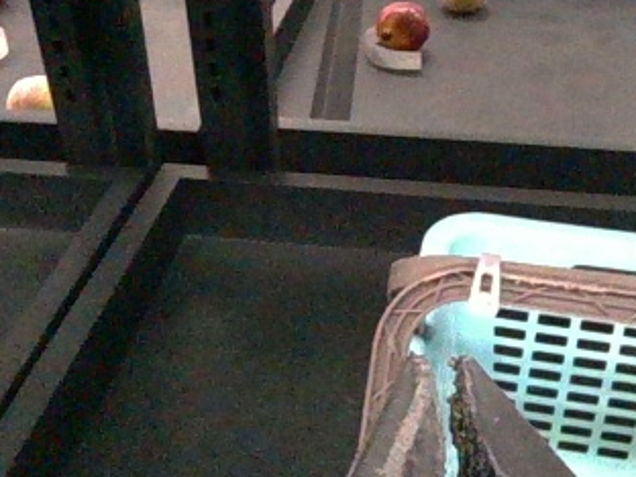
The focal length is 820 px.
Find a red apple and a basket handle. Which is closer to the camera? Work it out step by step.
Red apple: at (404, 23), depth: about 118.9 cm
Basket handle: at (427, 280), depth: about 30.7 cm
Depths: 30.7 < 118.9
Answer: basket handle
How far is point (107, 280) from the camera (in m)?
0.680
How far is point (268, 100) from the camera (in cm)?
80.2
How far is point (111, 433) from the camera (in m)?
0.622
